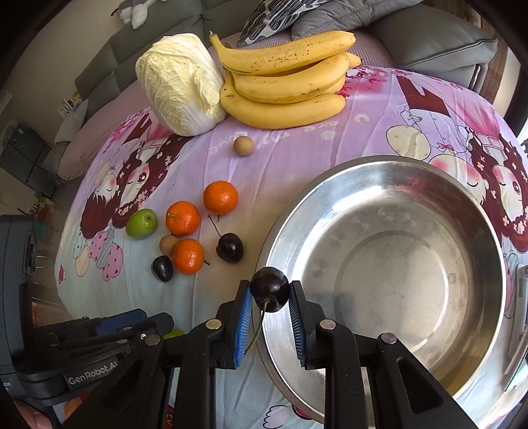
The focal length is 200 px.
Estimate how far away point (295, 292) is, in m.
0.105
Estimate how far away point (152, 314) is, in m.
0.197
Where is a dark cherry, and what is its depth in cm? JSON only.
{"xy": [270, 283], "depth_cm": 11.0}
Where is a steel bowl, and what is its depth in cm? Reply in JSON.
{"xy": [383, 240], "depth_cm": 16.0}
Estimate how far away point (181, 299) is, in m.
0.193
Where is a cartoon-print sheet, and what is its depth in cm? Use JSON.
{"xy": [134, 157], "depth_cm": 31.6}
